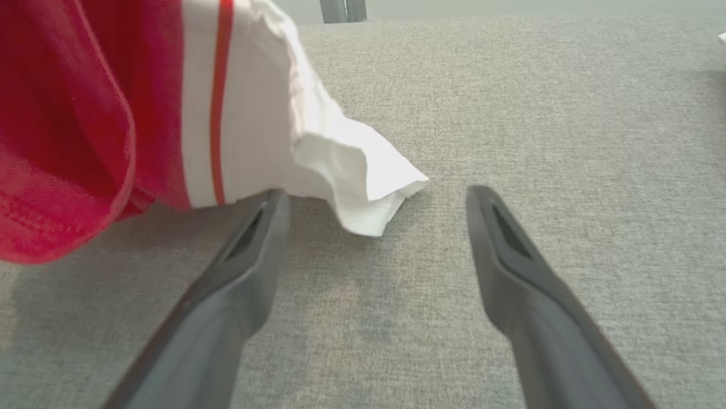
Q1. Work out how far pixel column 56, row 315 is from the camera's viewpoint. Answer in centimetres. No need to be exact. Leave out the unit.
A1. 18

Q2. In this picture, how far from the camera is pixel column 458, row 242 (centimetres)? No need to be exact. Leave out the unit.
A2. 19

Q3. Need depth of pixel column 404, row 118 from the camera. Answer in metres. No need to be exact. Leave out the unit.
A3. 0.25

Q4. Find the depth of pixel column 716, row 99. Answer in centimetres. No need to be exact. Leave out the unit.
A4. 24

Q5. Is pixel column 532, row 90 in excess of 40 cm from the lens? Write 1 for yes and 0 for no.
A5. 0

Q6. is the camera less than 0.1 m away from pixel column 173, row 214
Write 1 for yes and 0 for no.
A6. 0

